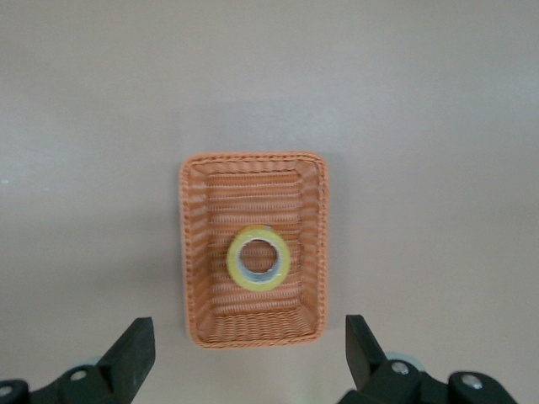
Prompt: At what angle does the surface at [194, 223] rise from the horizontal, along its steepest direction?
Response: about 66°

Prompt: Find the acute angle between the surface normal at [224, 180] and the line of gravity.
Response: about 4°

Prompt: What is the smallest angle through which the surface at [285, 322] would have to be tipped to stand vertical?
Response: about 21°

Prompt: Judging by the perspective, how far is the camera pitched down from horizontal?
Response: about 82°

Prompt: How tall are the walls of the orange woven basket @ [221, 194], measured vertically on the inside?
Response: about 66mm

